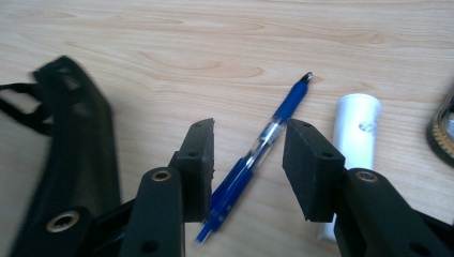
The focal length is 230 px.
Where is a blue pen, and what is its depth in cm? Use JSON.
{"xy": [286, 108], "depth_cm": 16.9}
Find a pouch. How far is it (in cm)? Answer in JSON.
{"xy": [75, 139], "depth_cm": 13.2}
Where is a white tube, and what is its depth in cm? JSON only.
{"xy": [353, 133], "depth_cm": 13.5}
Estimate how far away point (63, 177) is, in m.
0.12
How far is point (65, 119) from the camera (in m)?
0.14
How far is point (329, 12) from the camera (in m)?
0.24
